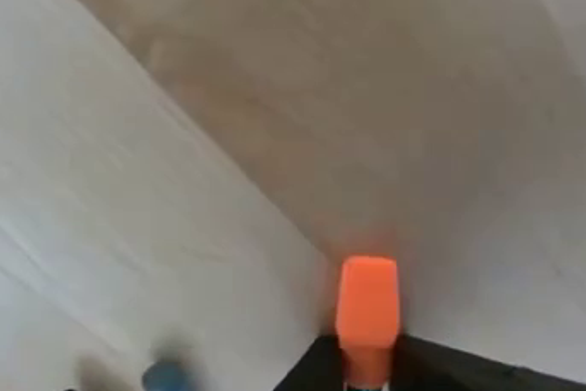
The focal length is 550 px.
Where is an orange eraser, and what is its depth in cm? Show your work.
Pixel: (369, 313)
Opposite edges: (367, 256), (367, 386)
Span in the image = 386 - 256 = 130 px
Physical span ≈ 2.3 cm
Distance = focal length × physical span / span in the image = 550 × 2.3 / 130 = 9.7 cm
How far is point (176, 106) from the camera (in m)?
0.084
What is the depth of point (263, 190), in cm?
9.1
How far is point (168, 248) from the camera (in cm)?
9.7
